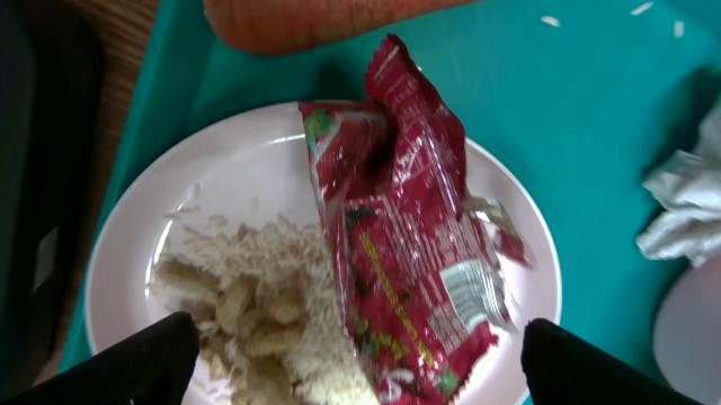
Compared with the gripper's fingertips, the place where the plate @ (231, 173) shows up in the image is higher.
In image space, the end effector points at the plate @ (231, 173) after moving up.
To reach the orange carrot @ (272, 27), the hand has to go left.
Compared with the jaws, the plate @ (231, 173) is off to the left.
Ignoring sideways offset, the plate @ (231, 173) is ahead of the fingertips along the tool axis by 5.8 centimeters.
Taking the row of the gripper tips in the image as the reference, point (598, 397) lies below it.
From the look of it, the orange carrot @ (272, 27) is 10.3 centimeters from the camera.
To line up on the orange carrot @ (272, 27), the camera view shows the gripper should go up.
